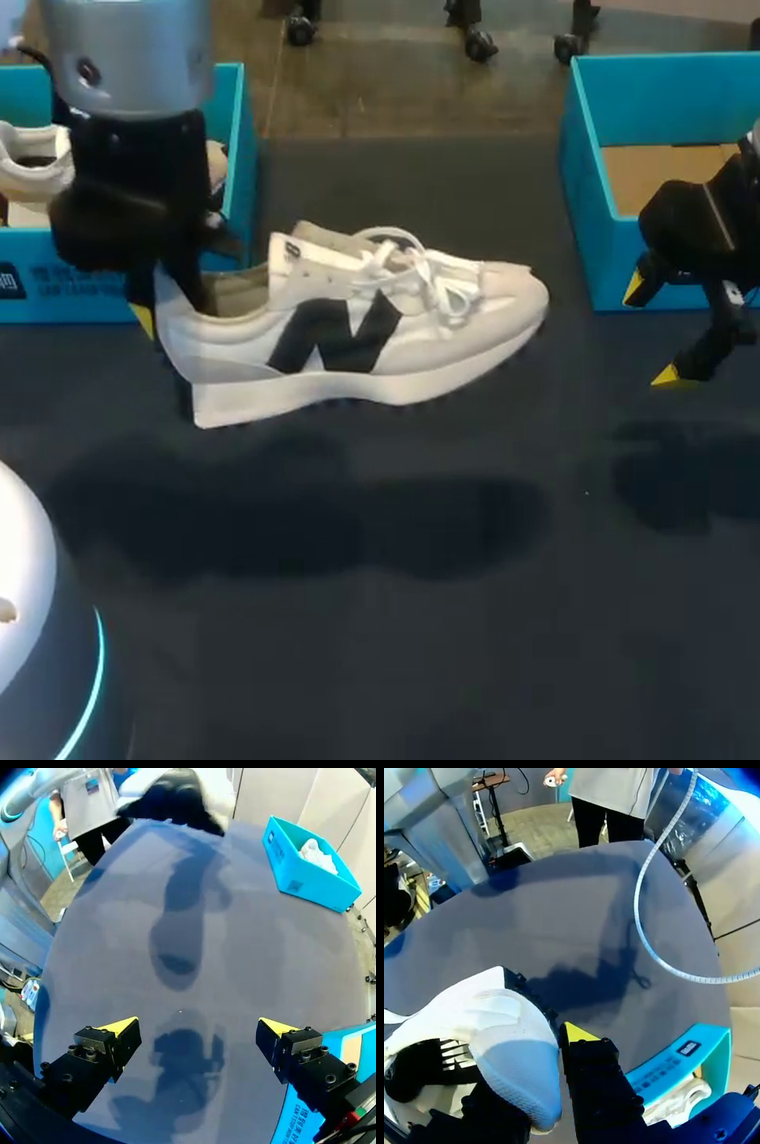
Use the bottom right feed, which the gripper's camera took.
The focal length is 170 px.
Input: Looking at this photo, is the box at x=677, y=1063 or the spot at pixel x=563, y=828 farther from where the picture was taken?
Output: the spot at pixel x=563, y=828
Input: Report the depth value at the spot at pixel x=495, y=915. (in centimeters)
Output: 38.8cm
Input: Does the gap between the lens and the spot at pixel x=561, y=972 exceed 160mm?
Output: yes
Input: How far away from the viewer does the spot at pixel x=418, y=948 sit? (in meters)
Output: 0.344m
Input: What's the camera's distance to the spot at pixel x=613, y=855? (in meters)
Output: 0.470m
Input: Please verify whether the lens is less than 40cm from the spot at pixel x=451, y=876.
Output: no
